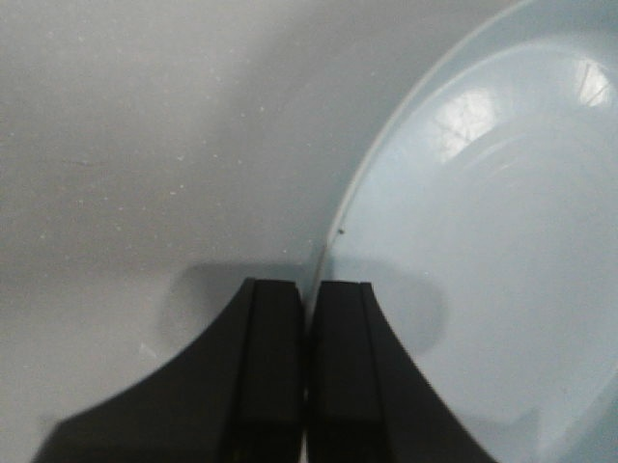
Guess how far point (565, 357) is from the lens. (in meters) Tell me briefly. Point (565, 357) has a depth from the camera of 0.184 m.
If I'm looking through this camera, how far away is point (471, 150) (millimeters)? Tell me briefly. Looking through the camera, point (471, 150) is about 149 mm away.
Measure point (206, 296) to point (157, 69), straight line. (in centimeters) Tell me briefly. The segment joining point (206, 296) and point (157, 69) has a length of 6.8 cm.
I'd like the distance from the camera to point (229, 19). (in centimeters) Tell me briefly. Seen from the camera, point (229, 19) lies at a depth of 13.1 cm.
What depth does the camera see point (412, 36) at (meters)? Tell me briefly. Point (412, 36) lies at roughly 0.147 m from the camera.
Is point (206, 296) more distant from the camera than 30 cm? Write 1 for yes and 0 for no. 0
